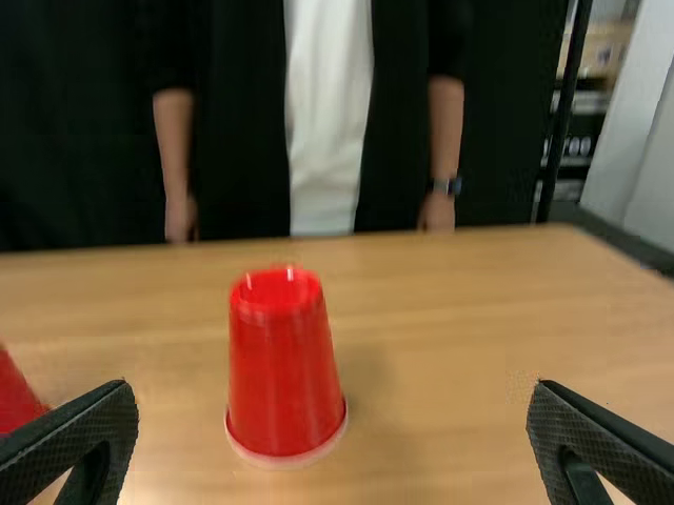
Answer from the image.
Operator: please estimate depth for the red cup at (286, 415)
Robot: 27.3 cm
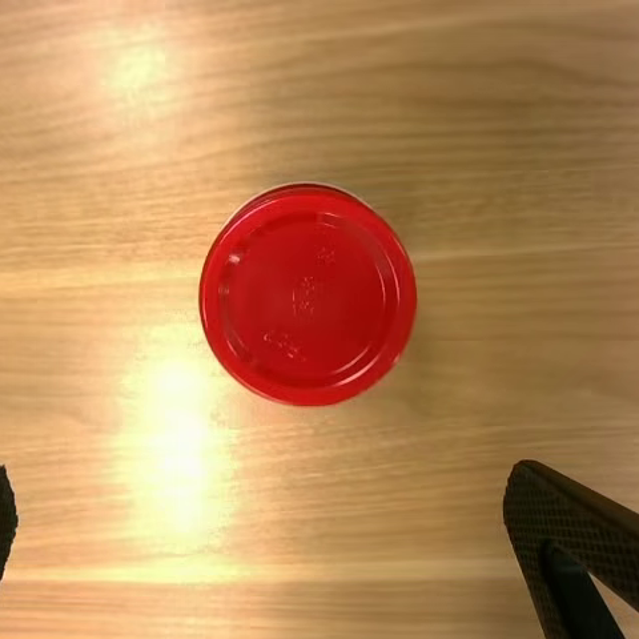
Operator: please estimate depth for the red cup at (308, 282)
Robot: 14.8 cm
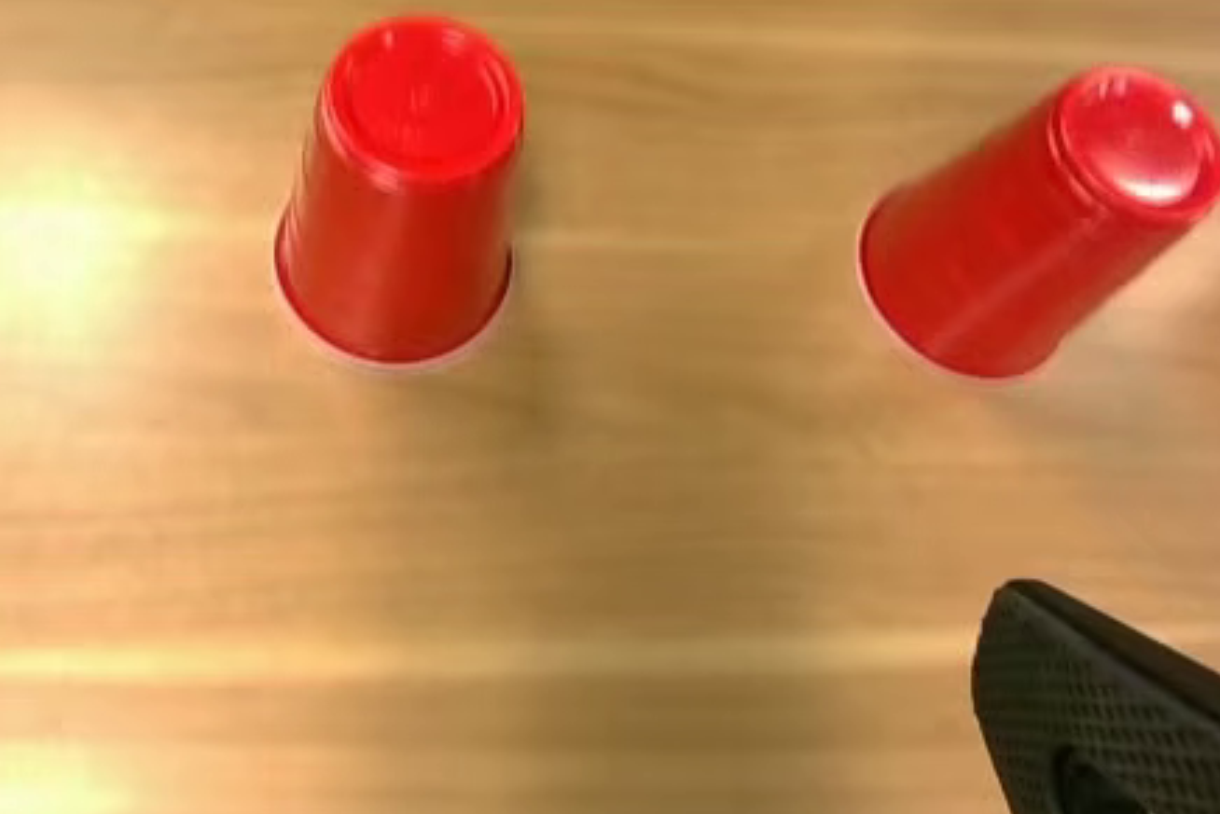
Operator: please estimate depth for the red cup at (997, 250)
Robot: 39.9 cm
